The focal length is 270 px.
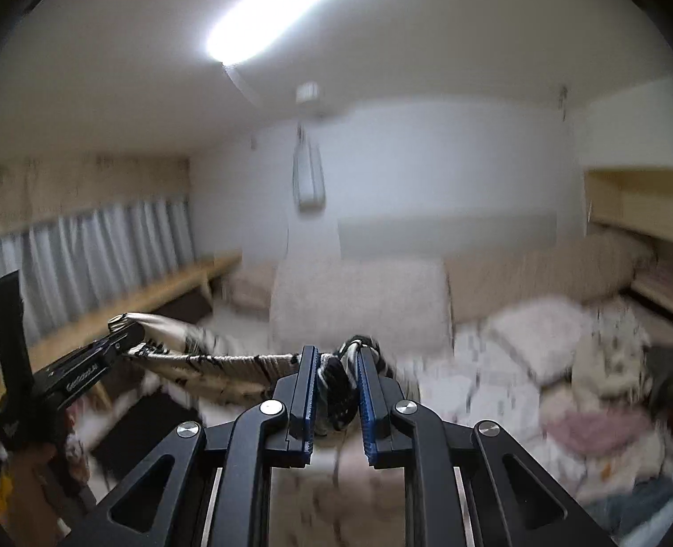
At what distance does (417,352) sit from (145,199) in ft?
4.59

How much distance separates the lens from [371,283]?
3.389ft

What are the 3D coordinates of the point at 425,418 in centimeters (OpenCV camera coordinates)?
(2.7, 4.4, 7.2)

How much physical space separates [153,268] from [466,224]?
5.084ft

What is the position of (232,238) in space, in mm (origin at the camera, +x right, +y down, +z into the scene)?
(-583, -198, 1457)

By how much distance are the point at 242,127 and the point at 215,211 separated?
509 millimetres

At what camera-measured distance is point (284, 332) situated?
3.291ft

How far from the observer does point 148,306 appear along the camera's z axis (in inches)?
31.58

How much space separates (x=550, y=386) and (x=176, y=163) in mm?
1913

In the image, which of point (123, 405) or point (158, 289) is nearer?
point (123, 405)

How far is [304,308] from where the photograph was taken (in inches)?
40.07

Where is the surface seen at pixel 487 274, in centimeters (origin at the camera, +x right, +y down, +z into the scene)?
(63.9, -0.1, 103.3)

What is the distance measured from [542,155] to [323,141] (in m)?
1.14

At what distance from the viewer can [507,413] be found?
516 mm

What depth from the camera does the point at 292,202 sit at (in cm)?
133.9

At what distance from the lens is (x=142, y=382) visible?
0.73 m

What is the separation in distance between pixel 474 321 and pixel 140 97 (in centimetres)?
143.2

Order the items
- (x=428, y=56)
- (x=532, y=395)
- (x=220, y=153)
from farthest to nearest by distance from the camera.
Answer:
(x=220, y=153) → (x=428, y=56) → (x=532, y=395)

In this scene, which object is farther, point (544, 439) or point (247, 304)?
point (247, 304)

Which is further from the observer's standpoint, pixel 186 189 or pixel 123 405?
pixel 186 189

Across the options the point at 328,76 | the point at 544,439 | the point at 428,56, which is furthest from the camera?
the point at 328,76

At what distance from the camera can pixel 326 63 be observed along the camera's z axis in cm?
71.6

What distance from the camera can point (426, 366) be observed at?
80.9cm
